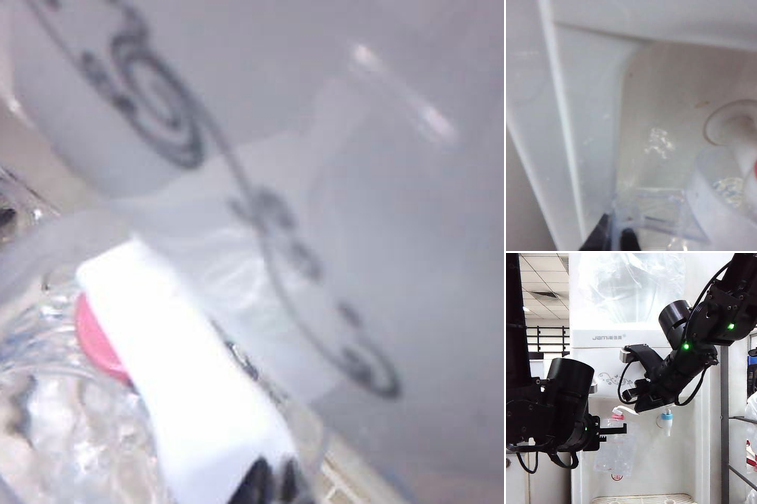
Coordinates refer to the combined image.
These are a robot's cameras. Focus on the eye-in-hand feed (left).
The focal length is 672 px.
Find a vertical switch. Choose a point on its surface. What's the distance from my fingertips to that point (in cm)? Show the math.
Where the fingertips would meet: at (269, 473), depth ≈ 9.6 cm
Vertical switch: at (167, 370), depth ≈ 9.6 cm
Ahead = object depth - fingertip depth = 9.6 - 9.6 = 0.0 cm
Right of the fingertips ≈ -1.4 cm
Down from the fingertips ≈ -1.5 cm
Total distance = √(ahead² + right² + down²) = √(0.0² + (-1.4)² + (-1.5)²) = 2.1 cm
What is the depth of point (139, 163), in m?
0.075
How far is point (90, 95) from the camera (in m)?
0.072
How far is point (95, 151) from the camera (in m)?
0.084
